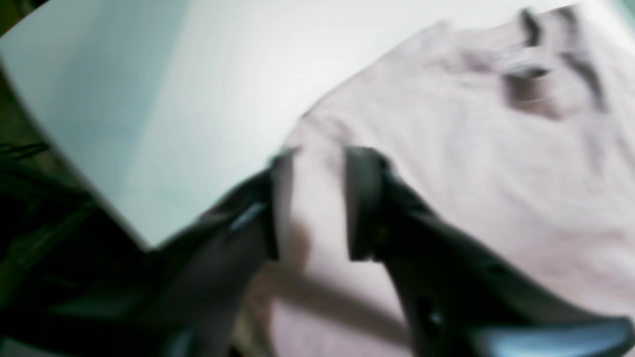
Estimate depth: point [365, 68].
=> 241 mm.
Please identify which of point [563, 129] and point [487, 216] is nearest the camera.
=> Point [487, 216].
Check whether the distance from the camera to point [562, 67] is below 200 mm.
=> No.
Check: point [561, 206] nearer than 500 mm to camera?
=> Yes.
